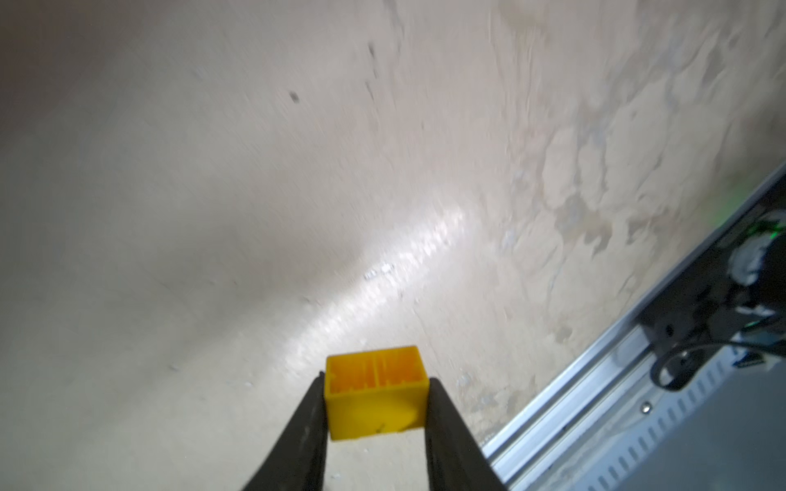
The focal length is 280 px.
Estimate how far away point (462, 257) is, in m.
0.16
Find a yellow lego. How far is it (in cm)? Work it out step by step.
Location: (377, 403)
Edges: (324, 399), (429, 386)
Span in the image = sqrt((429 - 324)^2 + (399 - 386)^2) = 106 px
True span: about 3.1 cm
Depth = focal length * true span / span in the image = 280 * 3.1 / 106 = 8.2 cm
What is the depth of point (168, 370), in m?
0.14
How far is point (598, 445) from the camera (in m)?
0.21
